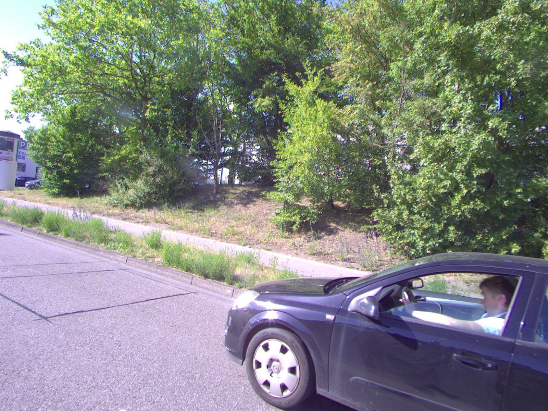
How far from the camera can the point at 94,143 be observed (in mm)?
18449

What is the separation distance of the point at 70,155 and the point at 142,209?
5.80 meters

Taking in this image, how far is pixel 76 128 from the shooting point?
19.0m

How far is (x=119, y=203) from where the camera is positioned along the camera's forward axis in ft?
54.6

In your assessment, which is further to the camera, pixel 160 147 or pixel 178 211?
pixel 160 147

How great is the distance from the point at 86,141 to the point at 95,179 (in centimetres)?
217

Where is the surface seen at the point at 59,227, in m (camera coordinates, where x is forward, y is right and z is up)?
(9.62, -6.14, -0.62)

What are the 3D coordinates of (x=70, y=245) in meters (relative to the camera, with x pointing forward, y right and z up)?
(8.69, -5.27, -0.99)

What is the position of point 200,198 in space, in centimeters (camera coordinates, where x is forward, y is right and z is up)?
(1653, -357, 34)

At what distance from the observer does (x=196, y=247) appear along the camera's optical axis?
28.9 ft

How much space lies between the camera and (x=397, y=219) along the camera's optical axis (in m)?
9.35

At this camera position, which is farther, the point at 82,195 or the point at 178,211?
the point at 82,195

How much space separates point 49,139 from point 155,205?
873 cm

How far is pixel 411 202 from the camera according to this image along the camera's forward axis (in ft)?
30.6

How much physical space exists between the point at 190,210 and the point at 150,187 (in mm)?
2559

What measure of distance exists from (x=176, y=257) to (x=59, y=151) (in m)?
16.2

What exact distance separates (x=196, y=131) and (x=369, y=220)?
10.5 meters

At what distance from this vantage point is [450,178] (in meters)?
8.22

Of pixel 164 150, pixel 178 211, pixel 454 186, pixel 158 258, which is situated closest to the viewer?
pixel 158 258

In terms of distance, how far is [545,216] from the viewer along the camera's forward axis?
937 cm

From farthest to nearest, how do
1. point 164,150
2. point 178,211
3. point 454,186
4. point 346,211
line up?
point 164,150 > point 178,211 > point 346,211 > point 454,186

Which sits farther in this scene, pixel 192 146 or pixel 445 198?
pixel 192 146

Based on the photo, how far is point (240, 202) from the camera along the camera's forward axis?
1554cm
